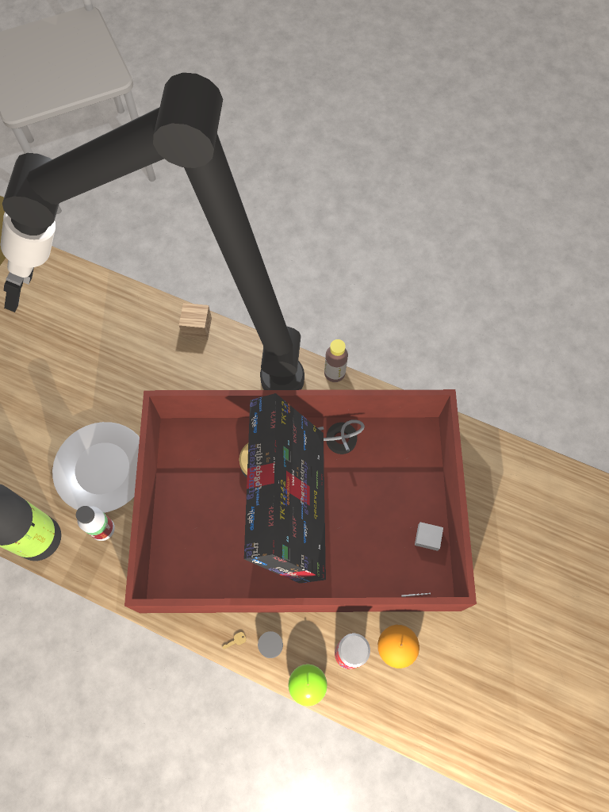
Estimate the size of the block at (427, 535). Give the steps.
Physical span ≈ 4.7 cm
Endpoints: (417, 533), (441, 539)
Span in pixels = √((441 - 417)² + (539 - 533)²) = 25 px
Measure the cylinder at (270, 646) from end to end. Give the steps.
Physical span ≈ 4.4 cm
Endpoints: (270, 631), (270, 657)
Span in pixels = 657 - 631 = 26 px
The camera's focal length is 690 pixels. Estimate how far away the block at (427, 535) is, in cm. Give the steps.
Distance = focal length · physical span / span in pixels = 690 · 4.7 / 25 = 129.7 cm
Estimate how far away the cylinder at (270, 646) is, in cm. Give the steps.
Distance = focal length · physical span / span in pixels = 690 · 4.4 / 26 = 116.8 cm
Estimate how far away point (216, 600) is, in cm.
117.1
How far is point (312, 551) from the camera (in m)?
1.215
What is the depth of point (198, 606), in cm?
117.6
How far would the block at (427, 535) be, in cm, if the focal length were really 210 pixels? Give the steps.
Distance = focal length · physical span / span in pixels = 210 · 4.7 / 25 = 39.5 cm
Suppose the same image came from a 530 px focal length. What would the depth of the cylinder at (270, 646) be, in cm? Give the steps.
Distance = focal length · physical span / span in pixels = 530 · 4.4 / 26 = 89.7 cm
